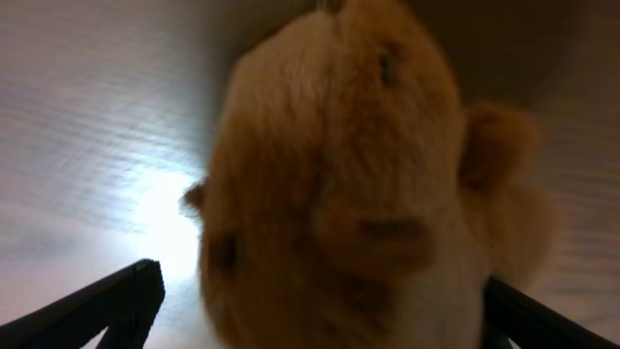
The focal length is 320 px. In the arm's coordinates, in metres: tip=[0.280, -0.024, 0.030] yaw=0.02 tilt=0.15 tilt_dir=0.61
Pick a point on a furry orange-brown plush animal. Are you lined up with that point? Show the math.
Furry orange-brown plush animal: pixel (358, 188)
Going straight down, the gripper lands at: (294, 221)
Error right in the image ≈ 0.014 m
Error up in the image ≈ 0.033 m
Image right, in the arm's axes = (cos(yaw), sin(yaw)) = (cos(0.02), sin(0.02)) = (1.000, 0.020)
Image up, in the arm's axes = (-sin(yaw), cos(yaw)) = (-0.020, 1.000)
Move = error right * image right + error up * image up = 0.014 * (1.000, 0.020) + 0.033 * (-0.020, 1.000) = (0.013, 0.033) m
New position = tip + move = (0.280, -0.024) + (0.013, 0.033) = (0.293, 0.009) m
Length of the move = sqrt(0.013^2 + 0.033^2) = 0.035 m
Lined up (within 0.02 m)? 0.035 >= 0.02, so no
